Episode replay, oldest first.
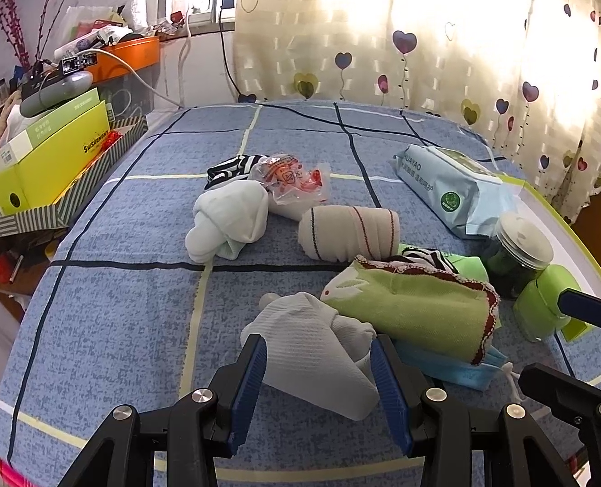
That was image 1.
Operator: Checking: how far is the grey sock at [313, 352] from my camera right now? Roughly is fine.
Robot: 132 millimetres
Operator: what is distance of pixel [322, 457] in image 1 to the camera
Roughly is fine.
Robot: 124 millimetres
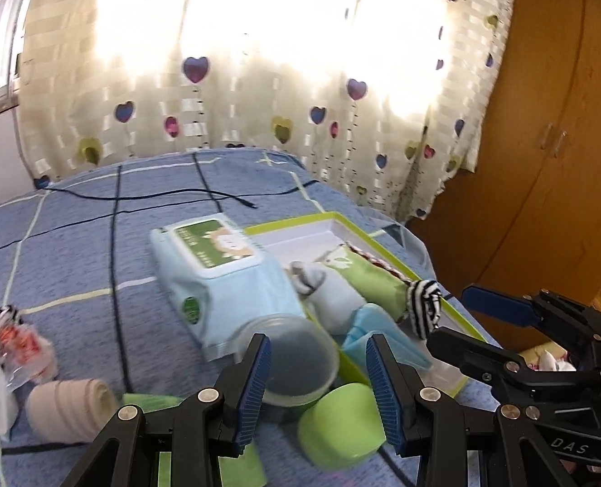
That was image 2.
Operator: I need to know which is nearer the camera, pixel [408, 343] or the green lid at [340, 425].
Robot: The green lid at [340, 425]
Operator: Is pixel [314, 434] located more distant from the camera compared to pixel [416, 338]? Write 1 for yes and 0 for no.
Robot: 0
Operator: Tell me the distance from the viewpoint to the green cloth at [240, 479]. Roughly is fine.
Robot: 135 millimetres
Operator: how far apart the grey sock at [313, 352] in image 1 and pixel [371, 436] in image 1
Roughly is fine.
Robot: 70 millimetres
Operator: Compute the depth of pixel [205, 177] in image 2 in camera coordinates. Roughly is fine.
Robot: 502 millimetres
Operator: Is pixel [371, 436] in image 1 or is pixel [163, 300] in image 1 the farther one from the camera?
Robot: Pixel [163, 300] in image 1
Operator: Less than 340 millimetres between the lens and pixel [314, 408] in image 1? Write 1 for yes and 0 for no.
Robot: 1
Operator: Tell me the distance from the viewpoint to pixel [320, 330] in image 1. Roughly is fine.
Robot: 140 millimetres
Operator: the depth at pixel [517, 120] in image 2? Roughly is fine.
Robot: 665 millimetres
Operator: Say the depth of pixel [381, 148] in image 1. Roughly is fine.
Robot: 433 millimetres
